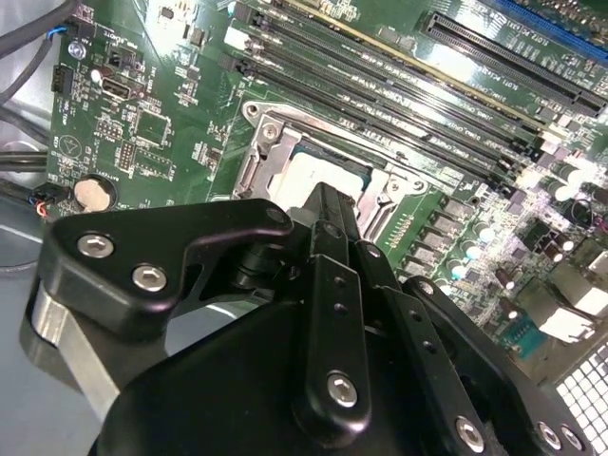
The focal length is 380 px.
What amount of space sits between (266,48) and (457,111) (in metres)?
0.096

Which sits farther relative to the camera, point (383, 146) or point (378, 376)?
point (383, 146)

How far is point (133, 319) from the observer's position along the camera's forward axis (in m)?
0.068

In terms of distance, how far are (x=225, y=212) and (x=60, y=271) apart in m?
0.045

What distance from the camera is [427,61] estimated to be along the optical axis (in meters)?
0.173

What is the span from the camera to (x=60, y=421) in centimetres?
15.0

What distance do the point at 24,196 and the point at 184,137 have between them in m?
0.122

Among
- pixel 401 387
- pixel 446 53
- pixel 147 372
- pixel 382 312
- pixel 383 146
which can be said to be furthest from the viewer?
pixel 383 146

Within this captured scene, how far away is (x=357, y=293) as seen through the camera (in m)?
0.094

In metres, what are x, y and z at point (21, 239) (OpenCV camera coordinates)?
(-0.166, 0.009, 0.219)

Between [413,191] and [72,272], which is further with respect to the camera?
[413,191]

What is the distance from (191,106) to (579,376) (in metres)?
0.249

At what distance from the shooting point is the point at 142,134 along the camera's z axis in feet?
0.651

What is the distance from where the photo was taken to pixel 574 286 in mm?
200

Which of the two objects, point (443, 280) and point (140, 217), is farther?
point (443, 280)

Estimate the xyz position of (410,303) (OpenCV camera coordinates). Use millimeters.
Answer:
(29, 21, 102)

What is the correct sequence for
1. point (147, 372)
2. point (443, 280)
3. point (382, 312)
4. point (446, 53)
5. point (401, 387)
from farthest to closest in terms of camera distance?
point (443, 280)
point (446, 53)
point (382, 312)
point (401, 387)
point (147, 372)

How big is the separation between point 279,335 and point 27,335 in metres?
0.053

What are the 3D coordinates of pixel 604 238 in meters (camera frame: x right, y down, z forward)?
(0.161, 0.007, 0.198)

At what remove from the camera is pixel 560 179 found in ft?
0.632

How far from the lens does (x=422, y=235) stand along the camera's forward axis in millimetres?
211

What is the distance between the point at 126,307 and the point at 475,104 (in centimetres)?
17.6

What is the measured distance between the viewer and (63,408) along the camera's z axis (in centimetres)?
15.4
